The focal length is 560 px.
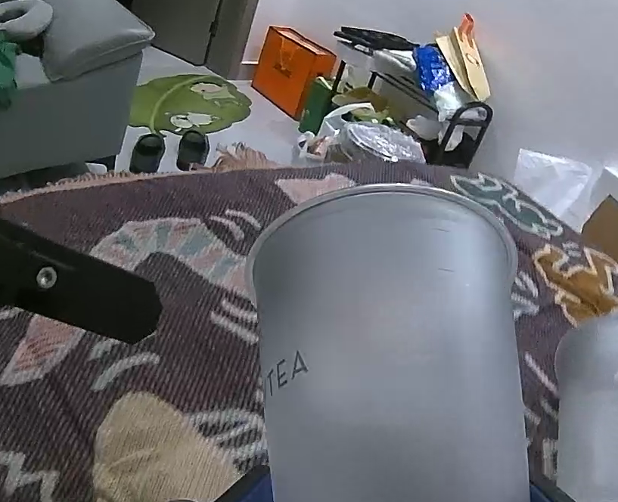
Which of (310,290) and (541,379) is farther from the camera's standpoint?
(541,379)

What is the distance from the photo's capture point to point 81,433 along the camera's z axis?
0.808 feet

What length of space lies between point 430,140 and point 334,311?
6.256 feet

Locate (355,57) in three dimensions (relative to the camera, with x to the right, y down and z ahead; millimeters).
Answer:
(155, -747, 2083)

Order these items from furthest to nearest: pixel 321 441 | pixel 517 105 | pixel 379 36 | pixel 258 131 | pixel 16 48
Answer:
pixel 258 131
pixel 379 36
pixel 517 105
pixel 16 48
pixel 321 441

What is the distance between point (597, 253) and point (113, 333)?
1.840 feet

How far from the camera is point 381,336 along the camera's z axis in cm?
11.4

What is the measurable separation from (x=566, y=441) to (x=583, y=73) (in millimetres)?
1697

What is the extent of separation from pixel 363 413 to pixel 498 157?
1.987 metres

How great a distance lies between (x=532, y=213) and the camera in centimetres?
60.1

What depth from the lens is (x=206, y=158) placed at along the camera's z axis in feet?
6.806

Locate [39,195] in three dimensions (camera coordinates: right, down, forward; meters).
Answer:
(-0.205, -0.048, 0.393)

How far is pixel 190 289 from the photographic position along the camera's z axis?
0.349m

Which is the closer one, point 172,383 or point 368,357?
point 368,357

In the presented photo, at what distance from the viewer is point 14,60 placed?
138.8 cm

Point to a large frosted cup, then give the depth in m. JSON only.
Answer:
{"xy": [392, 390], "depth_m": 0.108}

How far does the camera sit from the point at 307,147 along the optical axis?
169.6 centimetres

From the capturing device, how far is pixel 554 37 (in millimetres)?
1689
